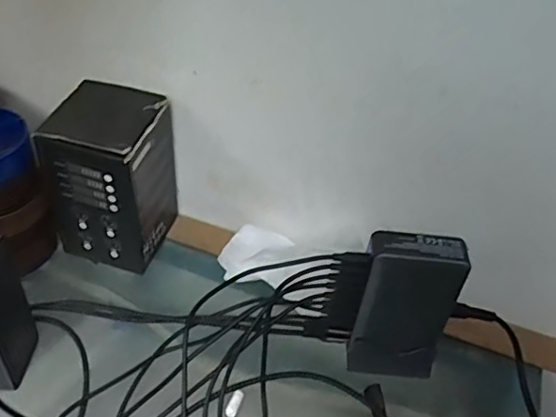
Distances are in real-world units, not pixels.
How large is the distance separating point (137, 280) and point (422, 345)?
15.01 inches

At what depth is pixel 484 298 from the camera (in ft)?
1.92

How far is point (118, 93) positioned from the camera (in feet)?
1.70

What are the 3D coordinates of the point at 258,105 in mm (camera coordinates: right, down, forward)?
(-16, -87, 492)

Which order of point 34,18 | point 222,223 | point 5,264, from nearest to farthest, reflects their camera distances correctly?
1. point 5,264
2. point 34,18
3. point 222,223

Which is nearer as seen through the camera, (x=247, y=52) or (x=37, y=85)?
(x=247, y=52)

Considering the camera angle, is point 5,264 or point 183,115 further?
point 183,115

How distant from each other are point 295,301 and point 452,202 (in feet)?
0.55

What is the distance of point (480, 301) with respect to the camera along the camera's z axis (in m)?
0.59

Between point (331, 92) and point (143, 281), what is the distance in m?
0.39

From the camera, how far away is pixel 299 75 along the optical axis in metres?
0.46

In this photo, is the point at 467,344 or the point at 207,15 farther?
the point at 467,344

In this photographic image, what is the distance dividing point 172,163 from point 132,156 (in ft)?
0.39

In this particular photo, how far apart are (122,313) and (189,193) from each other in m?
0.15

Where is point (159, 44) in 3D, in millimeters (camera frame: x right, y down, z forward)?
(-103, -142, 502)

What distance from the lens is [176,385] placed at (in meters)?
0.46

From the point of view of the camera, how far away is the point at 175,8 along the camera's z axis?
1.574 ft

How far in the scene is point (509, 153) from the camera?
18.63 inches

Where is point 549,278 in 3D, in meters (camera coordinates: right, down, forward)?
(0.250, 0.064, 0.534)

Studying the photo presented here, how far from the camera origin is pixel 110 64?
20.56 inches

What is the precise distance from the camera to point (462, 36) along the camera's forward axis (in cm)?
40.3

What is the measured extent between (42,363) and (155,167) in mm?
188

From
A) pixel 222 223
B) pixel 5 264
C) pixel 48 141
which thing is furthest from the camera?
pixel 222 223
